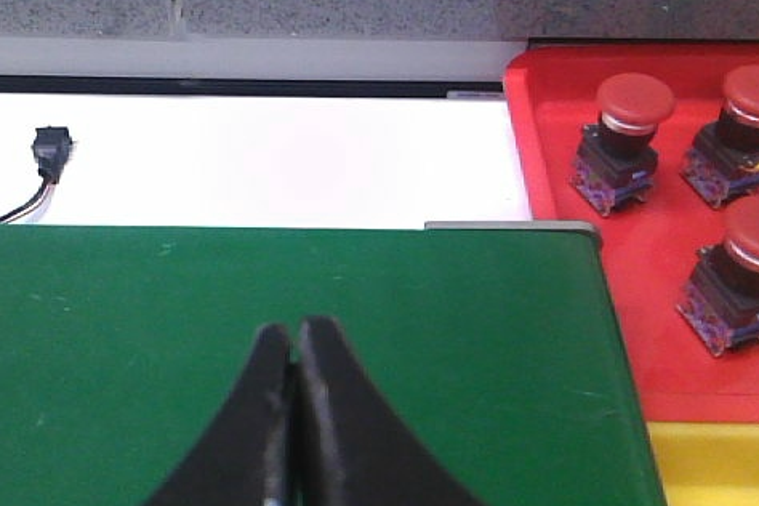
> Moving the red tray located at (754, 383) away from the photo's centre by pulling: which side is the puller on, left or right?
right
> Sharing only one half of the picture, right or left, which half would mostly leave out the connector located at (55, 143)?
right
> After mirroring the image top-to-bottom, on which side of the gripper, right or left, would the red button located at (634, 98) sit?
right
> Relative to the connector, is a rightward gripper move in the camera view a move away from or toward it?
away from
